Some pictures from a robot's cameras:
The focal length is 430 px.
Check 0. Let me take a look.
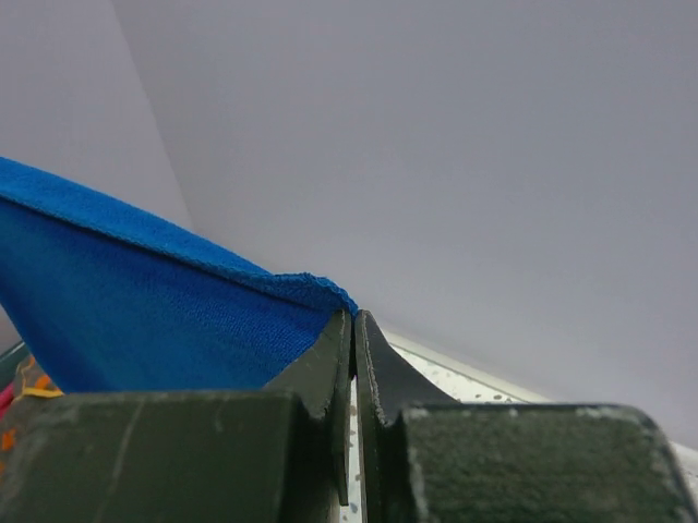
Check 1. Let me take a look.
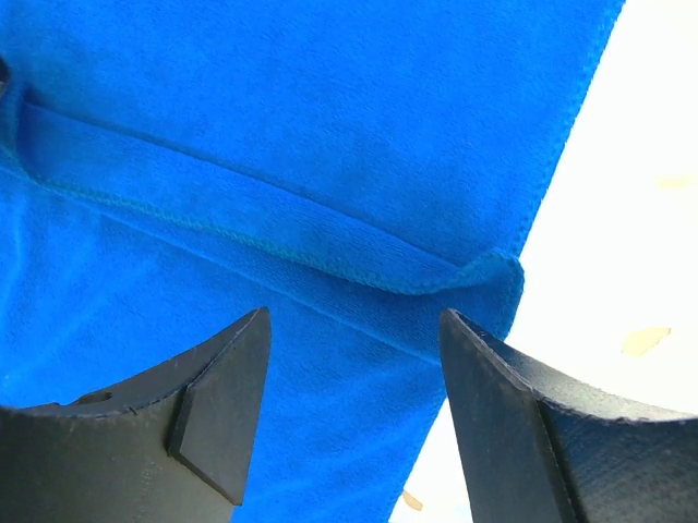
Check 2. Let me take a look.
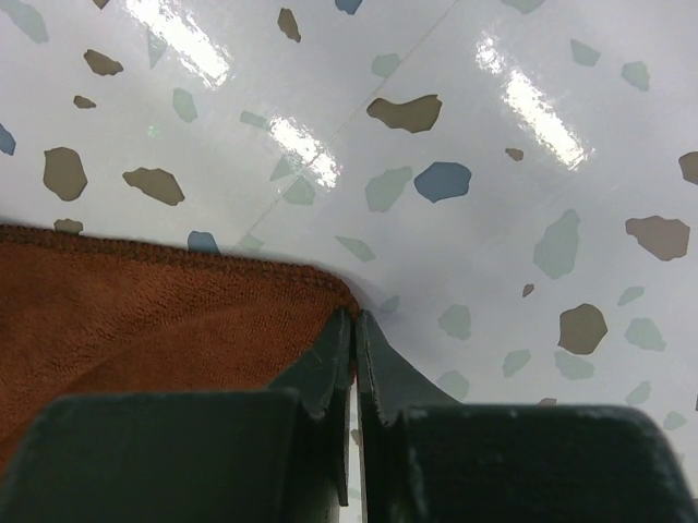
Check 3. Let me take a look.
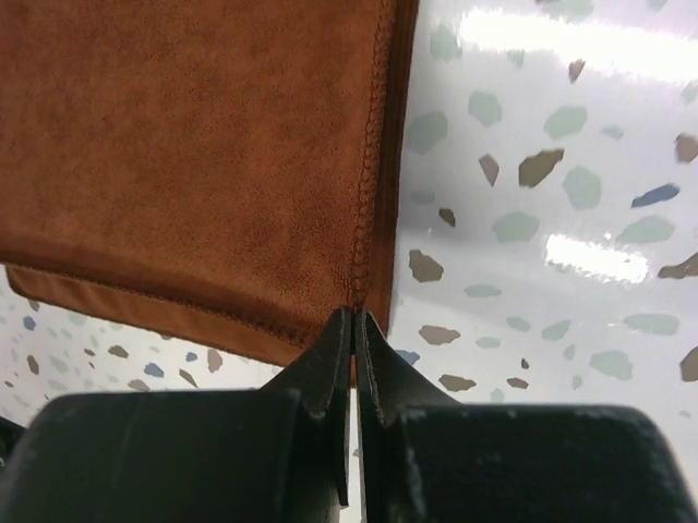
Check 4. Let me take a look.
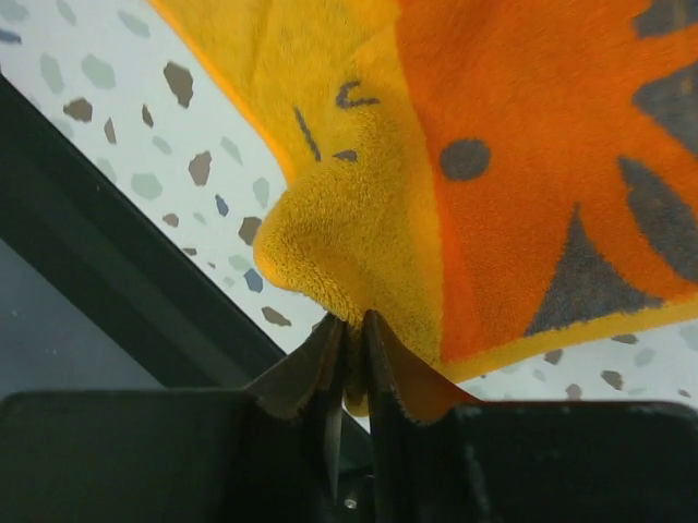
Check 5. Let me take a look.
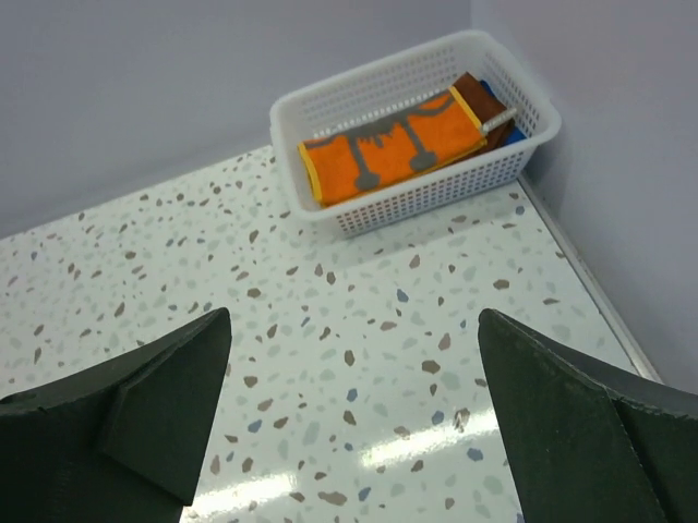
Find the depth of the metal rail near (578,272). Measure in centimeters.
52.2 centimeters
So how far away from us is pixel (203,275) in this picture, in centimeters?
64.1 centimeters
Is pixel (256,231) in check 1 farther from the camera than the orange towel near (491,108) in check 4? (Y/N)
Y
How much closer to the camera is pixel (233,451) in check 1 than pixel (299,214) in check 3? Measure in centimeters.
8.7 centimeters
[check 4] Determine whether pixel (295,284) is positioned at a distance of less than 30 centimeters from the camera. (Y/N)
Y
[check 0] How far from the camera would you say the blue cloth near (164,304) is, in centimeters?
17.9 centimeters
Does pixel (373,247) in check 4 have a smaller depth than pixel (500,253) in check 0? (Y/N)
Y
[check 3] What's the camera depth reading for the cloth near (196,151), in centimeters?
21.1 centimeters
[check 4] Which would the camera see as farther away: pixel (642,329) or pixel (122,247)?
pixel (122,247)
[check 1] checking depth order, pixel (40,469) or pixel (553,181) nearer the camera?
pixel (40,469)
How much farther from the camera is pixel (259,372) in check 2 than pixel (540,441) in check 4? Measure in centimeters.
13.2 centimeters
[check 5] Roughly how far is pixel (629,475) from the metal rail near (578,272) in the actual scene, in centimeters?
50.9 centimeters
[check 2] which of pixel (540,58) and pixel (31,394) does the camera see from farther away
pixel (31,394)
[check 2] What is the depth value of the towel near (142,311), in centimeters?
15.4 centimeters
